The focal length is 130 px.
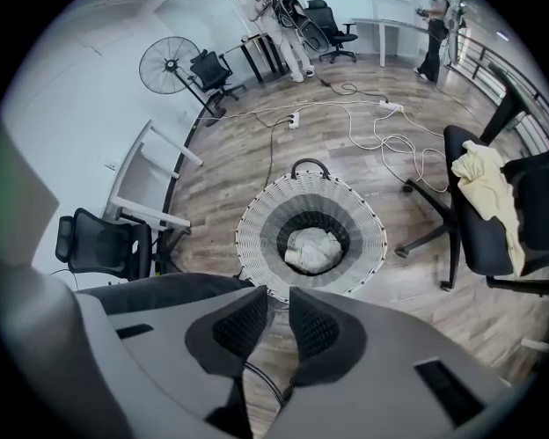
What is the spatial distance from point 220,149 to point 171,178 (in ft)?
2.897

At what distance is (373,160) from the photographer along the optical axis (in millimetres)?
770

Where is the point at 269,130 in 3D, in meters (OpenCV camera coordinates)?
(-0.050, -0.906, 1.212)

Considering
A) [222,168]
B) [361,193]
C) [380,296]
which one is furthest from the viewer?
[222,168]

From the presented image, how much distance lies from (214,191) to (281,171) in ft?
2.275

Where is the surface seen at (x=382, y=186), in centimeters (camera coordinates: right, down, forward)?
(69.4, -21.5, 70.7)

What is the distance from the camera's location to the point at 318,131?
0.998 meters

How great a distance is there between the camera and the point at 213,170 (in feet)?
4.432

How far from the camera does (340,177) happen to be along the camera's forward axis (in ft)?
2.712

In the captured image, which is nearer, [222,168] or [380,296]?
[380,296]

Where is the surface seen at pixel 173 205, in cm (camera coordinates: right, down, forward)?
(-131.5, -19.2, 149.2)

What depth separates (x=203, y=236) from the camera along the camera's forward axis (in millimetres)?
1125

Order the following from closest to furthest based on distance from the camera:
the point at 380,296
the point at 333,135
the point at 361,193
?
the point at 380,296 < the point at 361,193 < the point at 333,135

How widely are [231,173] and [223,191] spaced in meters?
0.190

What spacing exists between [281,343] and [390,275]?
2.607 feet

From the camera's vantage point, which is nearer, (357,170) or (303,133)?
(357,170)

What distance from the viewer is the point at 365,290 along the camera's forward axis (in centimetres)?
59.1

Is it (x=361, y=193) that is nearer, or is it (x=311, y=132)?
(x=361, y=193)

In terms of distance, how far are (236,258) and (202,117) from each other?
295.3 cm

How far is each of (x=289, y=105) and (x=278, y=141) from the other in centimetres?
63.0

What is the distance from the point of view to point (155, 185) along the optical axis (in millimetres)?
1367

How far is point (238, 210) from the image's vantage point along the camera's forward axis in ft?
3.440

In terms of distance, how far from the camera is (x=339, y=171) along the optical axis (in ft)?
2.752
